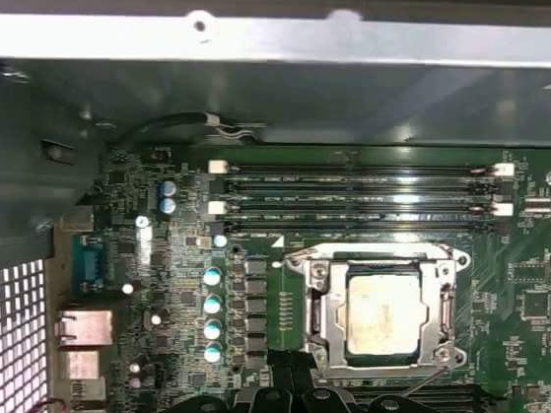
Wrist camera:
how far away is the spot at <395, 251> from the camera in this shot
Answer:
0.217 m
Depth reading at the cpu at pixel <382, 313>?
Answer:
0.211 m
